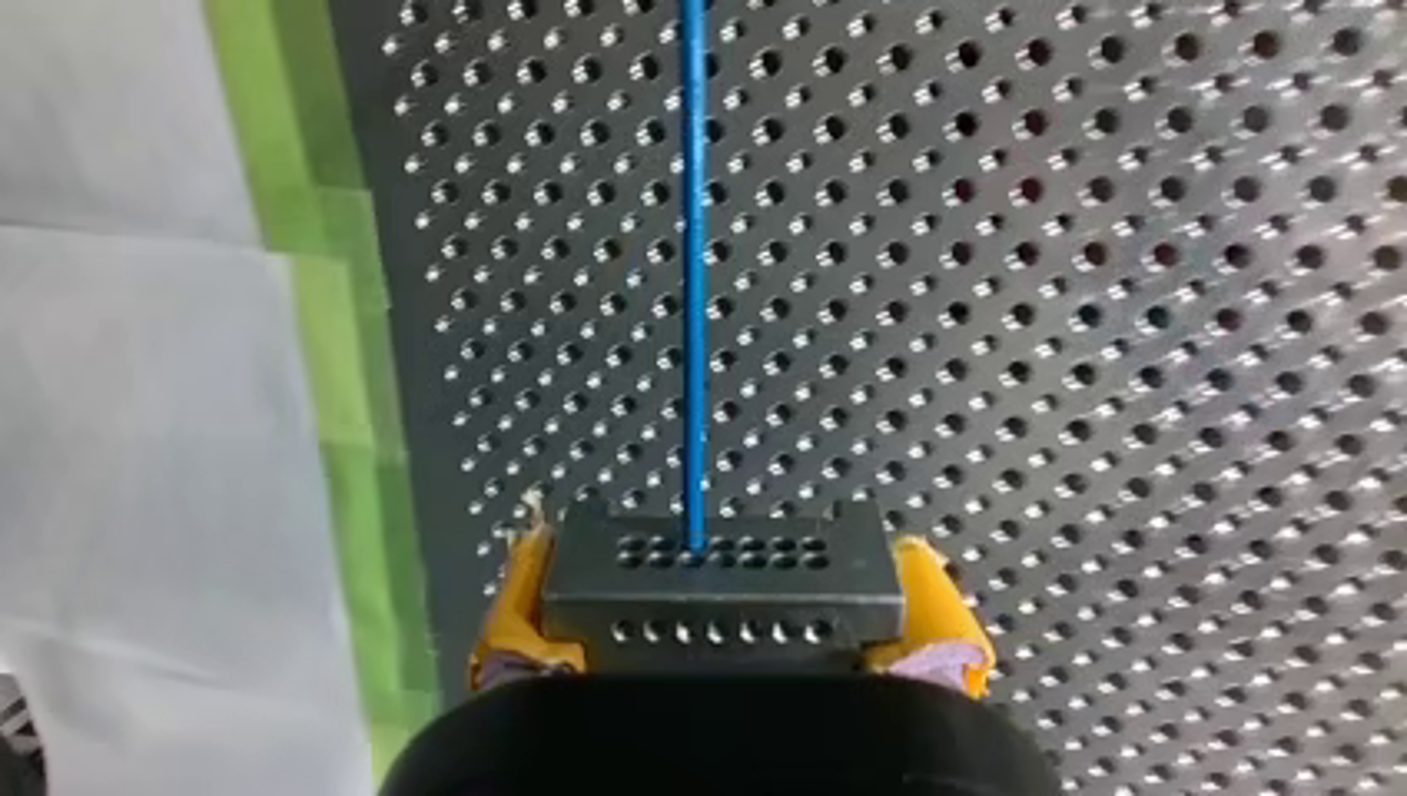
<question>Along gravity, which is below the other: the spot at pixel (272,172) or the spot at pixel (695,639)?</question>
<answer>the spot at pixel (272,172)</answer>
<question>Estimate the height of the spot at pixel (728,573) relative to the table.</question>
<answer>23.3 centimetres</answer>
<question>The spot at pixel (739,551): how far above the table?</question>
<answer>22.9 centimetres</answer>
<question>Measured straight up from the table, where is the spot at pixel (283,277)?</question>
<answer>0.0 centimetres</answer>
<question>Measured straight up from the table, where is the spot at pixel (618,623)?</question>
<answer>23.9 centimetres</answer>
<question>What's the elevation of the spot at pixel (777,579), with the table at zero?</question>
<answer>23.3 centimetres</answer>
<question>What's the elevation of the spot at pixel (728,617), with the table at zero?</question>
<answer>23.7 centimetres</answer>
